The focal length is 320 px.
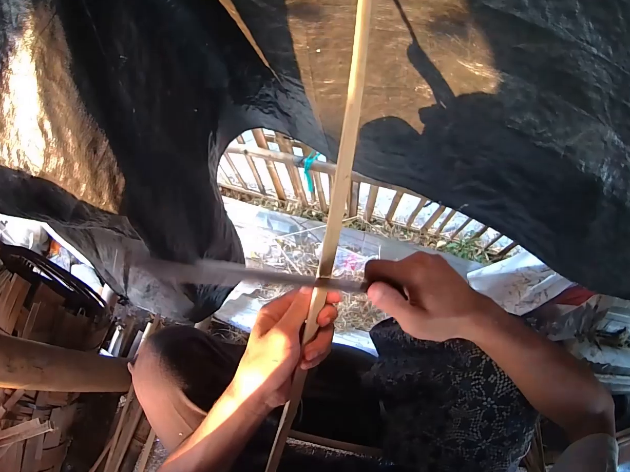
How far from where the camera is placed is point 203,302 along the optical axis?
80.7 cm

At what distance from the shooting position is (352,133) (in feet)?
0.908

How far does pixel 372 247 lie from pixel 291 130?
593 mm

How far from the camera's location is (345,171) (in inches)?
10.82

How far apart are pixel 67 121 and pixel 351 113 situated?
35.9 centimetres

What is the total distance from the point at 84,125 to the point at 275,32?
1.095 ft

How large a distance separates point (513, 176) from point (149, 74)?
74.8cm

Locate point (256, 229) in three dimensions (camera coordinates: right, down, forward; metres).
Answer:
(-0.257, -0.027, 1.370)

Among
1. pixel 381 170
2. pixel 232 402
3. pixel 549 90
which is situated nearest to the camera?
pixel 232 402

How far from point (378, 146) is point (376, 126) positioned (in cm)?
6.7

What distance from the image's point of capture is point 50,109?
0.276 metres

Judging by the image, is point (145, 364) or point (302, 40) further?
point (302, 40)

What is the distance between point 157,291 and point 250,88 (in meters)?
0.726

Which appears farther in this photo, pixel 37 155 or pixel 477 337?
pixel 37 155

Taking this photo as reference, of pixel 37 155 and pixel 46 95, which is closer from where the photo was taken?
pixel 46 95

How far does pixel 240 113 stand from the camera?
0.870m

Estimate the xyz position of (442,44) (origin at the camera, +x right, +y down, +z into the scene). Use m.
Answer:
(0.212, -0.293, 0.401)

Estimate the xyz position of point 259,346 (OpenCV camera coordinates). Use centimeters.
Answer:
(-4.4, 9.2, 24.6)

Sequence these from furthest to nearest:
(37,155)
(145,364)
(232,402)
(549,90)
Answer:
(549,90)
(37,155)
(145,364)
(232,402)

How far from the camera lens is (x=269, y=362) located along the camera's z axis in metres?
0.241

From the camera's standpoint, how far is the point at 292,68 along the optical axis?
0.525 metres

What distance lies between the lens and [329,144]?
78.5 cm

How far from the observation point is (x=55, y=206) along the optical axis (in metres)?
0.406
